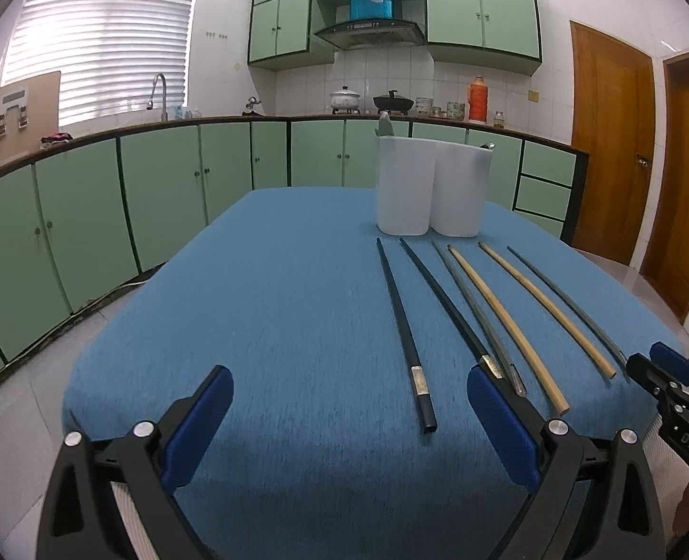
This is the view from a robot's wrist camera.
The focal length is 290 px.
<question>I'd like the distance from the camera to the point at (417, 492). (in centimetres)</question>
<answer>9.6 cm</answer>
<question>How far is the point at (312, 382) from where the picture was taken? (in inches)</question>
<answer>5.9 in</answer>
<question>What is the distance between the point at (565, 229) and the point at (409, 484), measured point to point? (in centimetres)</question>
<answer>199.7 cm</answer>
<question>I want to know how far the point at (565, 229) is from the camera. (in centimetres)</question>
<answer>146.7 cm</answer>
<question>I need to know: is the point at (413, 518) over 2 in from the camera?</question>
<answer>yes</answer>
